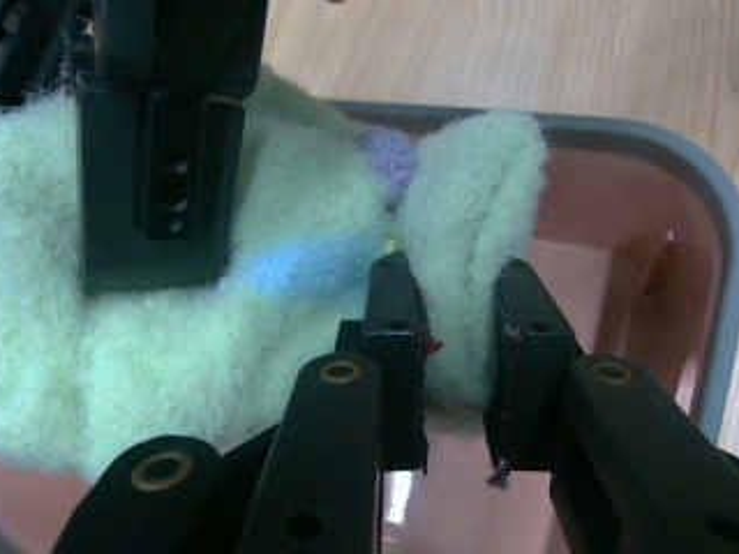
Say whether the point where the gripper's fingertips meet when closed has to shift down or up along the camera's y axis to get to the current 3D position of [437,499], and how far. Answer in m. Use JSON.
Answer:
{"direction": "down", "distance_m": 0.087}

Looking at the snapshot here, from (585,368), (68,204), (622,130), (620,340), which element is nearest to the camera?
(585,368)

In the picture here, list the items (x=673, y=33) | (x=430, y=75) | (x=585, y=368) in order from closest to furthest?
(x=585, y=368)
(x=673, y=33)
(x=430, y=75)

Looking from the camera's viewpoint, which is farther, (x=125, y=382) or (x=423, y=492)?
(x=423, y=492)

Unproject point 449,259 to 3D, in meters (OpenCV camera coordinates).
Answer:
(0.014, -0.003, 0.087)

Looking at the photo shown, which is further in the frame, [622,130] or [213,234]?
[622,130]

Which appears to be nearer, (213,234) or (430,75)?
(213,234)

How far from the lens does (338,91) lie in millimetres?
298

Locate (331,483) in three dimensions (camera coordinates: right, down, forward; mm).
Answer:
(-4, 20, 49)

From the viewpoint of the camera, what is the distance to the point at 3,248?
3.52 inches

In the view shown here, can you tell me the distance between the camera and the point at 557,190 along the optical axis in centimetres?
17.4

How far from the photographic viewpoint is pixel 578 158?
0.148 metres

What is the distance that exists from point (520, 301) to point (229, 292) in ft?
0.175

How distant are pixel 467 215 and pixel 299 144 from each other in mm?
36

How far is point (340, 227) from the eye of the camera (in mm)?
91

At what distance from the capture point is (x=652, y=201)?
0.494 ft

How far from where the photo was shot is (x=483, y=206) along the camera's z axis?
8.8 cm

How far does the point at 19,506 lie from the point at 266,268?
20.5 centimetres

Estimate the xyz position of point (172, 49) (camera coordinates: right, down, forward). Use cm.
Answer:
(-2.7, -3.2, 7.1)

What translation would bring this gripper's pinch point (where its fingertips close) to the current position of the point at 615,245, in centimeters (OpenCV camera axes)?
(8.4, -2.0, 8.5)

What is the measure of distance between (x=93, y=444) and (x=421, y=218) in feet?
0.253

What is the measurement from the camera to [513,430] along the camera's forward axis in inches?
2.96

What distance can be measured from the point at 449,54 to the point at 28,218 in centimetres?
23.7

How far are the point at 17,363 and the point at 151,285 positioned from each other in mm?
27

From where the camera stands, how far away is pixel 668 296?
18.6cm

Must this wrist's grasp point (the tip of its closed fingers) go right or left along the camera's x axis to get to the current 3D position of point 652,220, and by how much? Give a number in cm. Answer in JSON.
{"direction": "right", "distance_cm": 7.8}

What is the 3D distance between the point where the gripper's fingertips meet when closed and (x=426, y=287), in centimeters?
2.7
